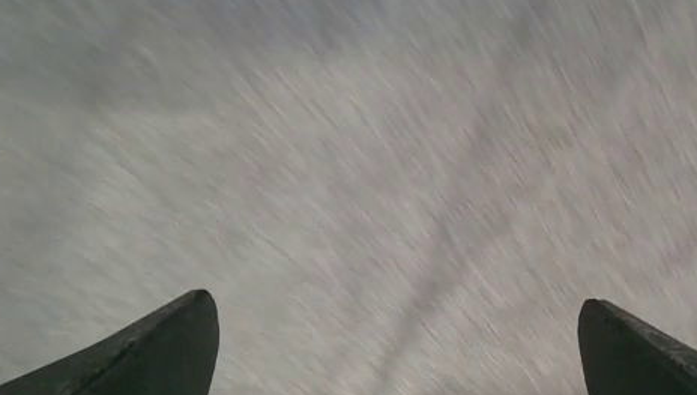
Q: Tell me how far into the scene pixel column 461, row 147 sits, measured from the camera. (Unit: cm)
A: approx. 20.6 cm
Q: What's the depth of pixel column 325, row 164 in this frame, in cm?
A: approx. 20.7 cm
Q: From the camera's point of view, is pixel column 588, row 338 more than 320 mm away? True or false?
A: false
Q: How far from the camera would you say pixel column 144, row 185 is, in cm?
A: approx. 20.7 cm
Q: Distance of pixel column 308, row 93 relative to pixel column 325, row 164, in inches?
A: approx. 0.9 in
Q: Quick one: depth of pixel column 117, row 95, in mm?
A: approx. 196 mm
